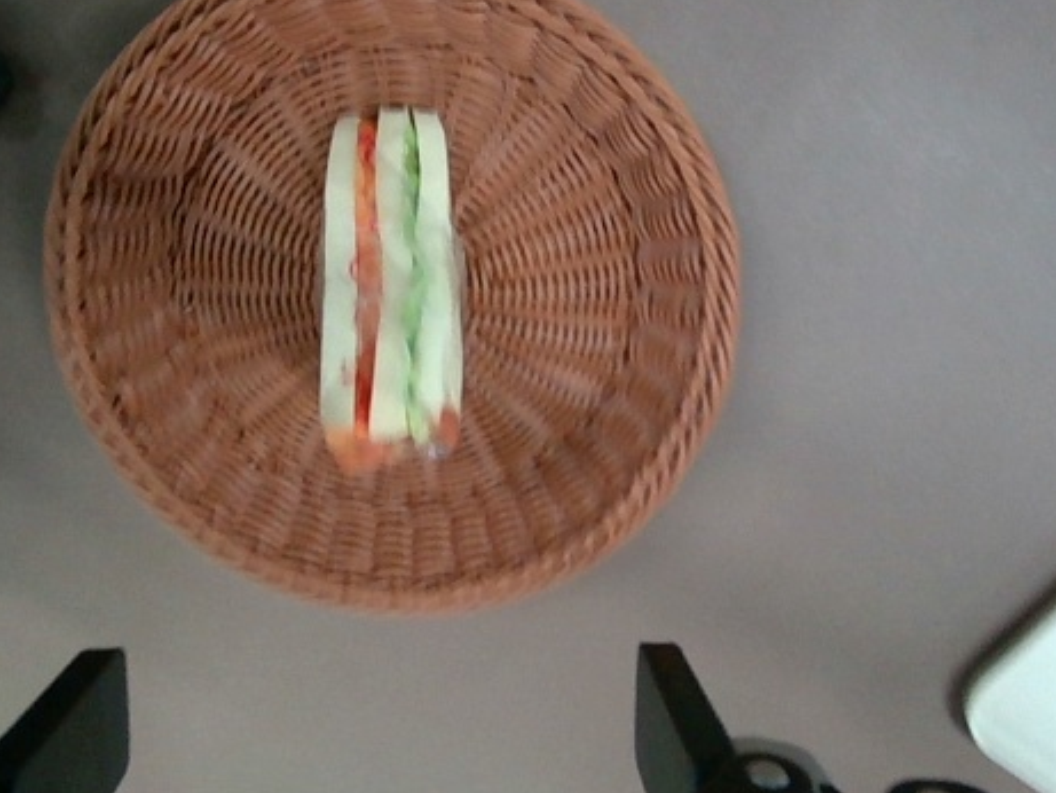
Does the width of the basket exceed 160 millimeters? Answer yes or no. Answer: yes
